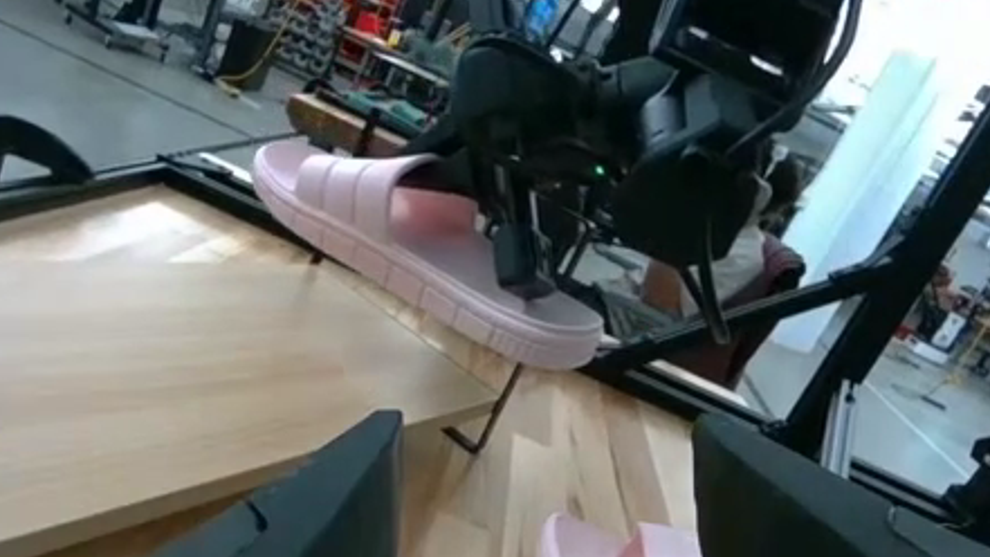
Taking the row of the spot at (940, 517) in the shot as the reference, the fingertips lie above it.
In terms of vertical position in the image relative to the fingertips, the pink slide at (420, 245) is further up.
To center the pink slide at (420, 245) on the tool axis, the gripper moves 0.051 m left and 0.044 m down.
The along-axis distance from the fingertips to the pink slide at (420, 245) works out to 0.304 m.
